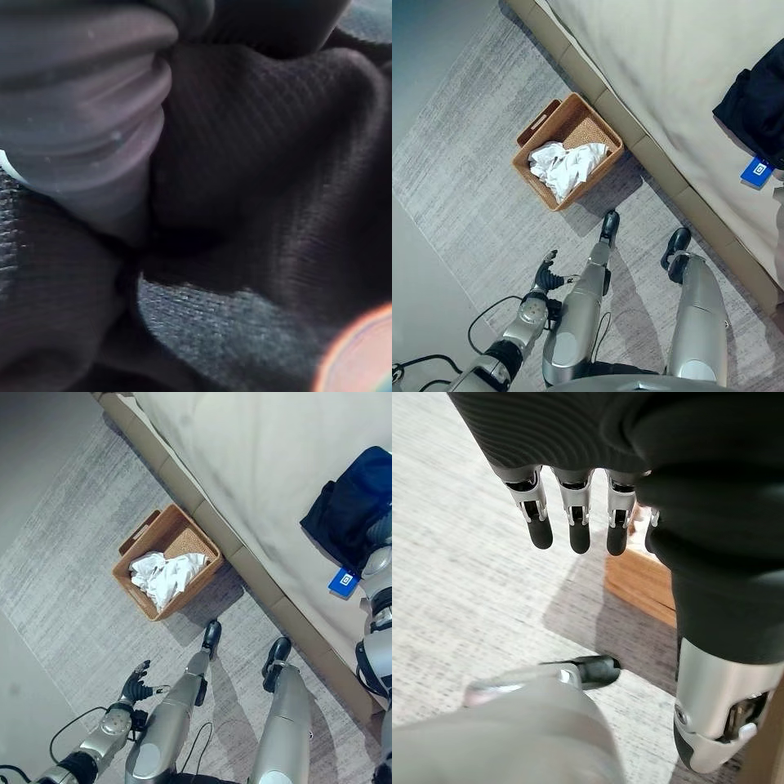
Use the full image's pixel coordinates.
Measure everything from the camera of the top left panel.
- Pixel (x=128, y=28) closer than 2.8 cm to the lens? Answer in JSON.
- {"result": false}
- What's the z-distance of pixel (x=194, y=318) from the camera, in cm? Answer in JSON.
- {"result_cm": 6}
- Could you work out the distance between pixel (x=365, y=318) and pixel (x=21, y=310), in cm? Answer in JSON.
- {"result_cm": 9}
